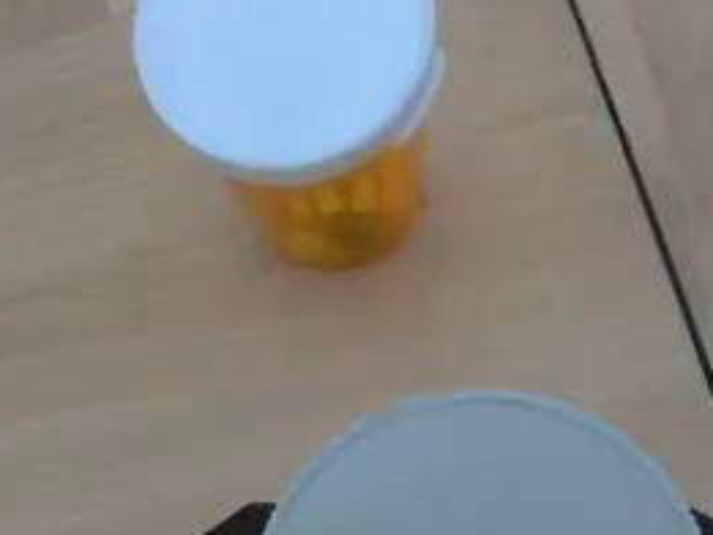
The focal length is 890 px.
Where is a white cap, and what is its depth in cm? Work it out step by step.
Position in the image: (290, 66)
Opposite edges: (135, 54), (433, 20)
Size in pixels = √((433 − 135)² + (54 − 20)²) = 300 px
Actual size ≈ 4.4 cm
Distance from the camera = focal length × actual size ÷ size in pixels = 890 × 4.4 ÷ 300 = 13.1 cm
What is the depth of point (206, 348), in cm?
19.2
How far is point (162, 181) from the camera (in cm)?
19.8
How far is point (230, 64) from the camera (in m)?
0.129
